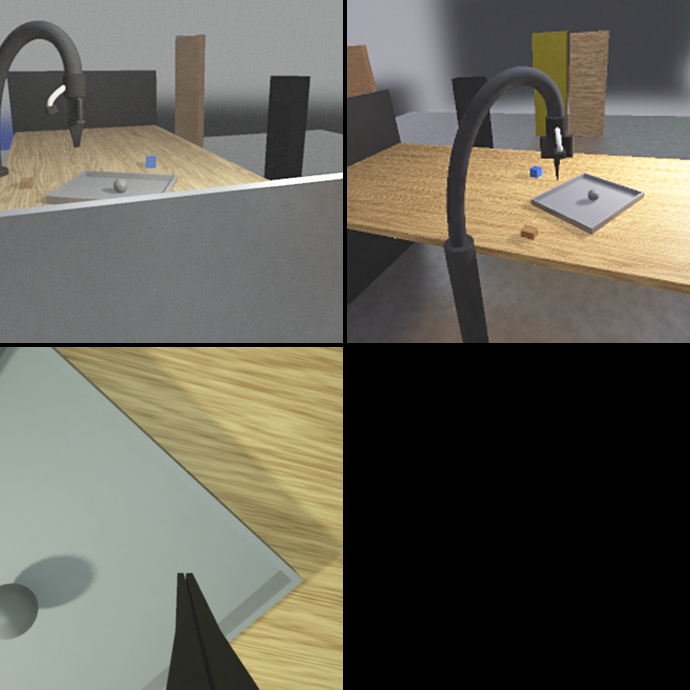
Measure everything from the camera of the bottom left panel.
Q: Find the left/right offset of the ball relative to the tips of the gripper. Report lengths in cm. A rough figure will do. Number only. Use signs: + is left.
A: 12
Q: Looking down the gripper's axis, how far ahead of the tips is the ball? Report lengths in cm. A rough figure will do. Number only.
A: 8
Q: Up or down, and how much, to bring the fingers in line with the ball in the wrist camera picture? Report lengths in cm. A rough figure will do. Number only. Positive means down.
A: 7
